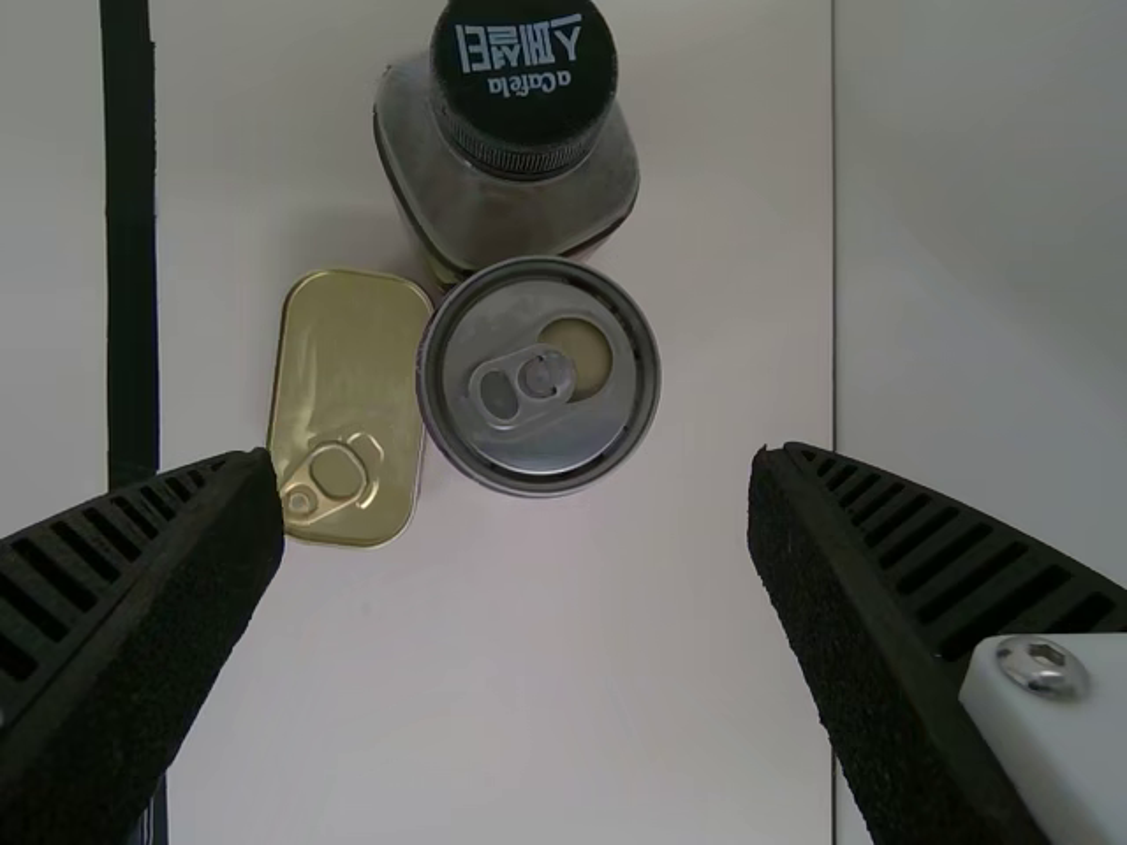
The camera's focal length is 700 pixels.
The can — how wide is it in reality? 55 millimetres
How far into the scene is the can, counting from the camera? 156 millimetres
